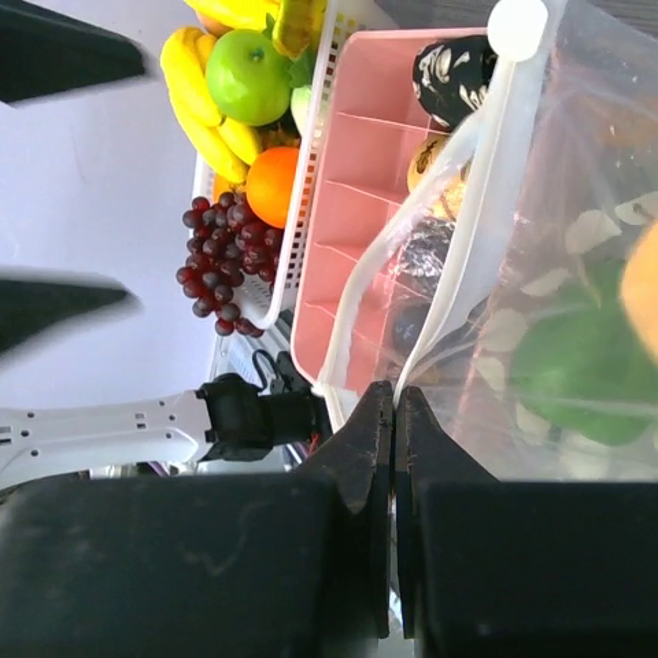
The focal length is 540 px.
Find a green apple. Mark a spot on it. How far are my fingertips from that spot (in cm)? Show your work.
Where the fingertips would meet: pixel (397, 393), depth ~ 14.9 cm
Green apple: pixel (248, 76), depth ~ 45.7 cm
Ahead = object depth - fingertip depth = 45.7 - 14.9 = 30.8 cm
Right of the fingertips ~ -13.4 cm
Down from the fingertips ~ -23.4 cm
Total distance = sqrt(ahead**2 + right**2 + down**2) = sqrt(30.8**2 + (-13.4)**2 + (-23.4)**2) = 40.9 cm
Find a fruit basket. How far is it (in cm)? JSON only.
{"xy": [343, 21], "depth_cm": 43.6}
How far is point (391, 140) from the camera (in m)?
0.50
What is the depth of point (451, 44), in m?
0.33
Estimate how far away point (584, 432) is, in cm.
28.6
